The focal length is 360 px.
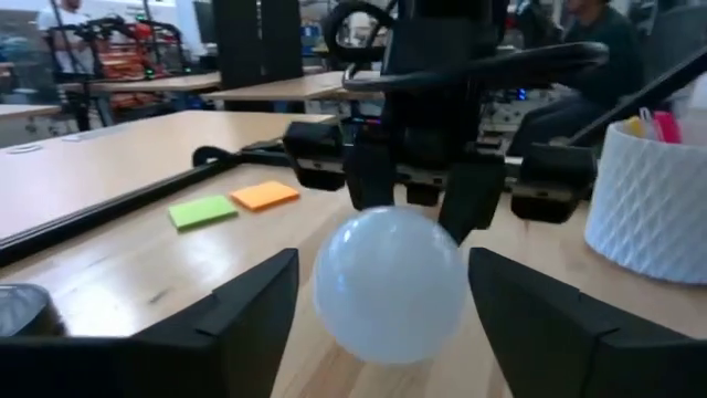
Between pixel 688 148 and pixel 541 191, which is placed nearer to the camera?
pixel 541 191

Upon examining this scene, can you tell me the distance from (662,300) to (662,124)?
16.1cm

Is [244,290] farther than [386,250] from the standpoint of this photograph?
No

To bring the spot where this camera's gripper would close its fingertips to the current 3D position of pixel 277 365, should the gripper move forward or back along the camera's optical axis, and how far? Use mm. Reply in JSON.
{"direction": "back", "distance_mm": 22}

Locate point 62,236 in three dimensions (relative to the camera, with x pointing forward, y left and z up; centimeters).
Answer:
(42.5, 35.3, -4.1)

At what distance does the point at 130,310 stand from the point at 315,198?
0.266 metres

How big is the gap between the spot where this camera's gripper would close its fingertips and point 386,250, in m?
0.006

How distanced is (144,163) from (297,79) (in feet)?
7.110

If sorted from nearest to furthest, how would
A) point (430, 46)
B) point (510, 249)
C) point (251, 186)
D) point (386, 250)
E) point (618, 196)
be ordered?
point (386, 250) → point (430, 46) → point (618, 196) → point (510, 249) → point (251, 186)

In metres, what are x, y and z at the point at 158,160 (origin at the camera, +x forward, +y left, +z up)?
(0.804, 0.447, 0.093)

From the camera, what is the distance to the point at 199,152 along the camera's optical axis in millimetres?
656

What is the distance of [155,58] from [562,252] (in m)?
3.806

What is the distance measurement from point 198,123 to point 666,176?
1.255m

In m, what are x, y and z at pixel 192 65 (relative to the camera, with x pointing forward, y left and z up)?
(3.489, 1.605, 1.338)

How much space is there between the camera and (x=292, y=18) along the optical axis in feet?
8.621

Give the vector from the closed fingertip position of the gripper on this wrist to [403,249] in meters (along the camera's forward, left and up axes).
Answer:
(0.006, -0.005, 0.004)

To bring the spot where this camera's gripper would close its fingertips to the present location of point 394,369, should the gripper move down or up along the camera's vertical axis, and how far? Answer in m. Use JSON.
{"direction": "down", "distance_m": 0.092}

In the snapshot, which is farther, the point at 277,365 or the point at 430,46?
the point at 430,46

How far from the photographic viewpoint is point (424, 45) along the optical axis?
0.609ft

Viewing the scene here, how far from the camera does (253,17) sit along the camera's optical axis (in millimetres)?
2307

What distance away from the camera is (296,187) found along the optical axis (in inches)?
21.85

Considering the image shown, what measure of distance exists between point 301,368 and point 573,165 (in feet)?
0.682

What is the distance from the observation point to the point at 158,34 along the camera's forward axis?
3268mm

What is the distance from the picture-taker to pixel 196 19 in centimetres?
350.7

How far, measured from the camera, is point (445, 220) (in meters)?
0.192

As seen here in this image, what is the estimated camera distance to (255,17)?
2.327 m

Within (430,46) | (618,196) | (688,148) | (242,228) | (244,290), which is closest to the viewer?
(244,290)
